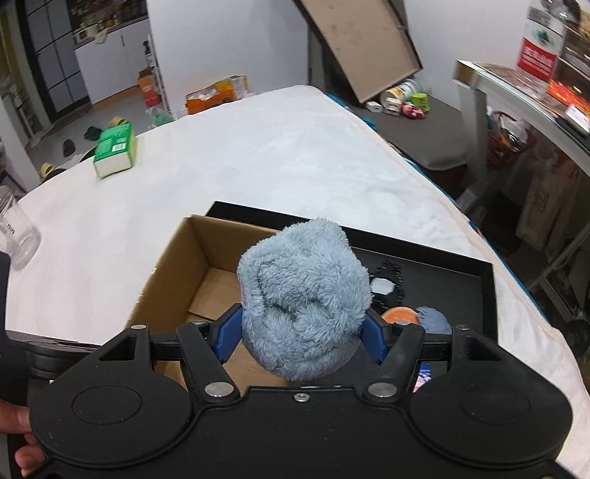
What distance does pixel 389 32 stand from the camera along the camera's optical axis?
0.680 meters

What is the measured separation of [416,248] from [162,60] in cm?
156.0

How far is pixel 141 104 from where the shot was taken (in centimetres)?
183.6

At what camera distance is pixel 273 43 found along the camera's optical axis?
1348 millimetres

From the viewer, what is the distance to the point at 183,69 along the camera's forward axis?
1244 mm

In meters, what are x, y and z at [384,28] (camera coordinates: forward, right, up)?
(0.670, 0.281, 0.681)

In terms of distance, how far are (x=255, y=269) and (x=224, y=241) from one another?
0.628 feet

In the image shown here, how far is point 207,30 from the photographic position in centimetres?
113.3

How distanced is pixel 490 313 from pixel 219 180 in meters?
0.484

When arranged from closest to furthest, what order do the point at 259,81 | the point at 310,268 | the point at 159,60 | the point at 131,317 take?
the point at 310,268
the point at 131,317
the point at 159,60
the point at 259,81

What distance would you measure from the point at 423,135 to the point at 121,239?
72.0 centimetres

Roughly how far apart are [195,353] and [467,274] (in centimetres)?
38.4

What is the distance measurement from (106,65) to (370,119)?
2537mm

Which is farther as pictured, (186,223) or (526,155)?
(526,155)

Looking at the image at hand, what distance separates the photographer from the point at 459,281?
0.335 metres

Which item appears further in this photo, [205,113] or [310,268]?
[205,113]

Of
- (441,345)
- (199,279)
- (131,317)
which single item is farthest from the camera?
(199,279)

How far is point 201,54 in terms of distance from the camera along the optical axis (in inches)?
48.19

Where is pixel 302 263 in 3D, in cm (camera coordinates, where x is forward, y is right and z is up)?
(11.4, 0.3, -1.0)

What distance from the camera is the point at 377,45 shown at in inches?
26.72

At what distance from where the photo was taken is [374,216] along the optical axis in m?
0.410

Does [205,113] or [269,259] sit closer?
[269,259]

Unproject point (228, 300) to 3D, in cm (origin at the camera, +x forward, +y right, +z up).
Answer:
(32.5, -8.1, -7.3)
